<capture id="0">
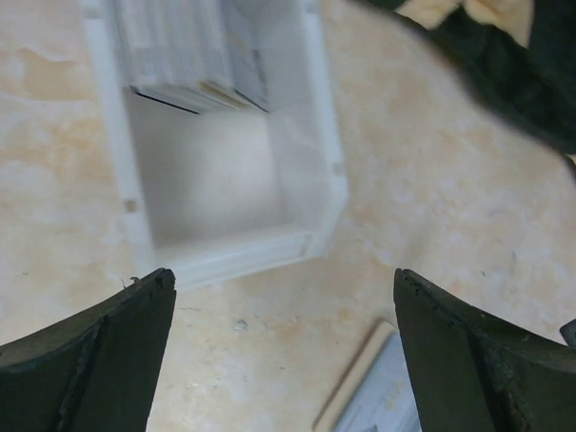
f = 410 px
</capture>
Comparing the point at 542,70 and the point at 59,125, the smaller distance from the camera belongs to the point at 59,125.
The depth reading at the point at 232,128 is twenty-nine centimetres.
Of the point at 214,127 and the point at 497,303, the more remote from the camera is the point at 497,303.
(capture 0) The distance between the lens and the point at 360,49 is thirty-three centimetres.
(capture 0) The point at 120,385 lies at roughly ten centimetres from the camera.
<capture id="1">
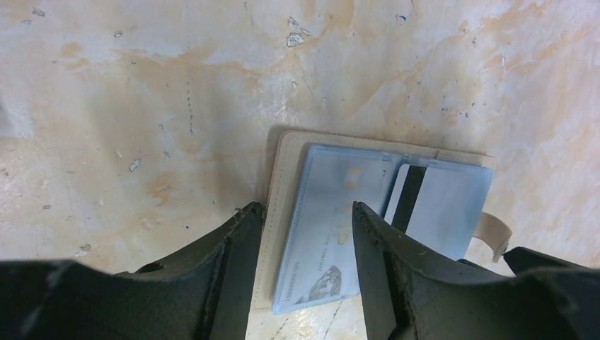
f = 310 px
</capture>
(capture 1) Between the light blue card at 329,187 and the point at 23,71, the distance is thirteen centimetres.
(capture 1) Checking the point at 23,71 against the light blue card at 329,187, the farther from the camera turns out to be the light blue card at 329,187.
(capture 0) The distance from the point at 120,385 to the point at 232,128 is twenty-one centimetres.
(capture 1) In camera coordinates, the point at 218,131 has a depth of thirteen centimetres.
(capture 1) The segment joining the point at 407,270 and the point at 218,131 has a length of ten centimetres.
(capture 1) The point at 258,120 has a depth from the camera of fourteen centimetres.
